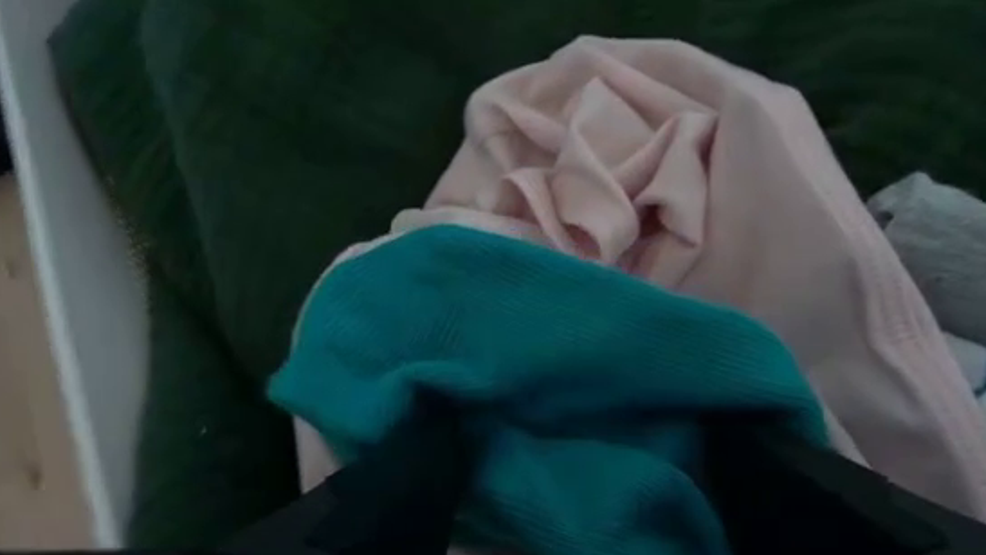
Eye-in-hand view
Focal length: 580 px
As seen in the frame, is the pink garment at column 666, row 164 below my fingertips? No.
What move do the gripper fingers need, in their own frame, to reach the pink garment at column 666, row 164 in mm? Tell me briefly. It's 19 millimeters to the right, 45 millimeters up and 29 millimeters forward.
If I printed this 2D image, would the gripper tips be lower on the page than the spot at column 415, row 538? No.
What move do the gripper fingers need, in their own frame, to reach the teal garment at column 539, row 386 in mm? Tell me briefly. It's 8 millimeters to the left, 14 millimeters up and 11 millimeters back.
